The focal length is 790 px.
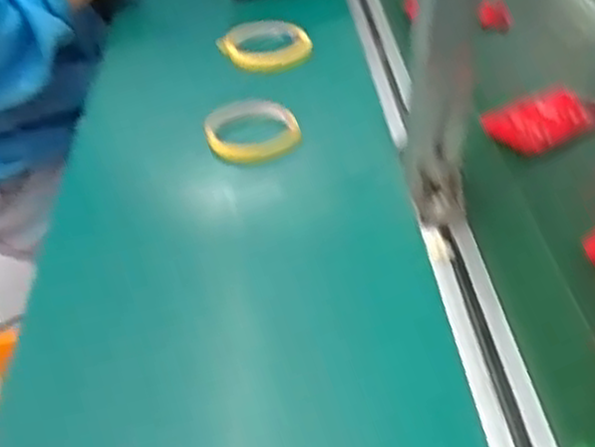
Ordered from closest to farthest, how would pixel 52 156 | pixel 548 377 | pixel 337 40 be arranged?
pixel 548 377 < pixel 52 156 < pixel 337 40

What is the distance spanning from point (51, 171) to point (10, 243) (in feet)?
0.400

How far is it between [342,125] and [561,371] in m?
0.720

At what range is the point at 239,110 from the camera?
774 millimetres

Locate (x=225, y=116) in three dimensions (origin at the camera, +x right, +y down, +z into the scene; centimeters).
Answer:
(-7.1, -10.6, 78.0)

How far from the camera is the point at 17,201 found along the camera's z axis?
1.025 m

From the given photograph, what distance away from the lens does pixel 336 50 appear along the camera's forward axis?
44.19 inches

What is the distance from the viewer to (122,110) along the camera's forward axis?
0.981 meters

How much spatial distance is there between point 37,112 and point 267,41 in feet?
1.033

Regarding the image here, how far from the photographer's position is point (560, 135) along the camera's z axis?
28.93 inches

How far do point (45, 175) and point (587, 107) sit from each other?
0.660m

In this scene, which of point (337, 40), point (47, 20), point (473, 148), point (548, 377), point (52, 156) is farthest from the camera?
point (337, 40)

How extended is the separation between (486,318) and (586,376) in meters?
0.076

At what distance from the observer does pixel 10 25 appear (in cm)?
89.0

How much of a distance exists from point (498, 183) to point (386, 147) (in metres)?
0.527

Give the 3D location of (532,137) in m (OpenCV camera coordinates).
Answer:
(0.215, -0.079, 0.726)

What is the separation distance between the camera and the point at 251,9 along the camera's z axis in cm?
102.9

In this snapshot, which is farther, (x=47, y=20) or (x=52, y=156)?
(x=52, y=156)

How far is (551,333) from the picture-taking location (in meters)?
0.581

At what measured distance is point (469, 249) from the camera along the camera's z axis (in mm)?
601

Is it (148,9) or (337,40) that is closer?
(148,9)

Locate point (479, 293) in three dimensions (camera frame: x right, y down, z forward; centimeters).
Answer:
(13.1, 5.1, 57.1)

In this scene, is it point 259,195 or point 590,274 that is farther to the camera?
point 259,195
